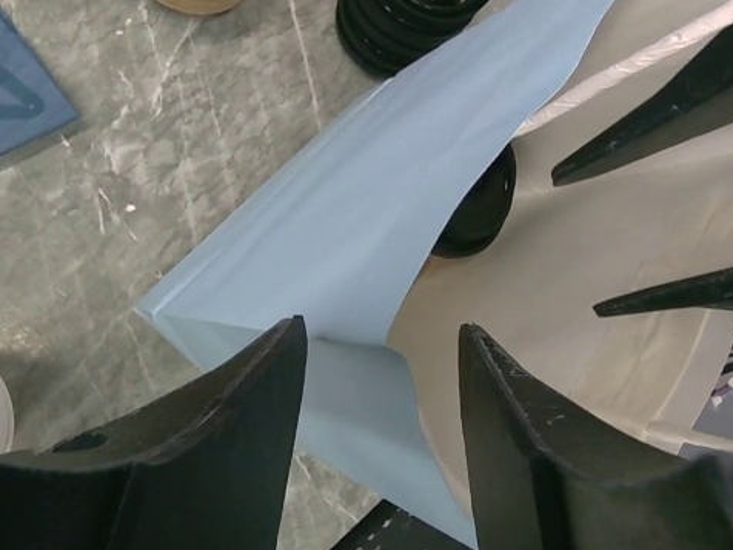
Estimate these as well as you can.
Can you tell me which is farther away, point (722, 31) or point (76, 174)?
Point (76, 174).
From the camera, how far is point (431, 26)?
Approximately 400 mm.
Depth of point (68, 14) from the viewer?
Approximately 398 mm.
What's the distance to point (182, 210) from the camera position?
Approximately 403 mm.
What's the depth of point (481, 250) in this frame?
Approximately 353 mm.
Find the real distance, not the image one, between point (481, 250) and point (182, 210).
Approximately 197 mm.
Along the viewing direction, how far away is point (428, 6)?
Approximately 391 mm.
